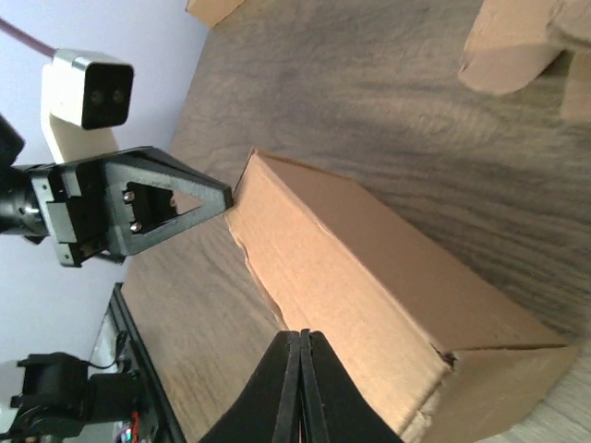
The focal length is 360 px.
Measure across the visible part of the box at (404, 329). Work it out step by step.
Physical size ≈ 18.8 cm
Edge pixels: (236, 203), (522, 418)
Size in the image = √((522 - 236)² + (418 - 203)²) = 358 px
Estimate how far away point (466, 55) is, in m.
0.227
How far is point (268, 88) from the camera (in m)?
0.438
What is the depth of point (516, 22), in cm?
21.1
